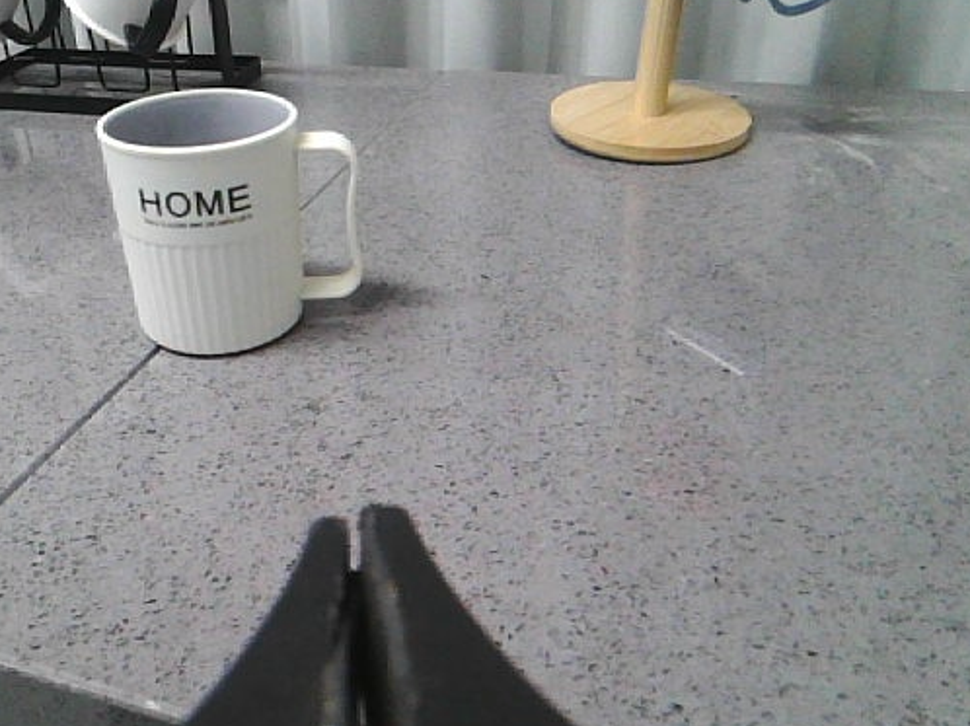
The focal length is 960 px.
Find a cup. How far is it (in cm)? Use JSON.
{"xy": [203, 162], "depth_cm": 36.8}
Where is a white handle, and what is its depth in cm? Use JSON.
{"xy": [332, 285], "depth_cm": 44.0}
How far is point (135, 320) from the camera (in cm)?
44.9
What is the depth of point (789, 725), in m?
0.251
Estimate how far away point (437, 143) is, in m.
0.640
